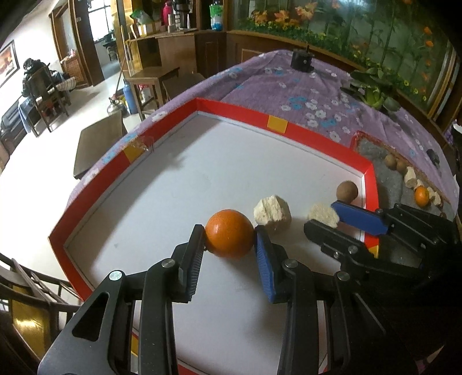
I need the actual distance from the brown round fruit at (347, 190) to the leafy plant at (363, 84), not the on-screen one. A rough figure will do. Answer in a sentence.
The estimated distance from the leafy plant at (363, 84) to the brown round fruit at (347, 190) is 14 in.
I want the one farther from the camera, the brown round fruit at (347, 190) or the purple flowered cloth. Answer in a sentence.
For the brown round fruit at (347, 190) versus the purple flowered cloth, the deeper object is the purple flowered cloth.
Across, is the orange at (228, 229) bigger than 0.6 in?
Yes
I'm trying to tell which is farther from the camera, the leafy plant at (363, 84) or the orange at (228, 229). Answer in a sentence.
Looking at the leafy plant at (363, 84) and the orange at (228, 229), the one further back is the leafy plant.
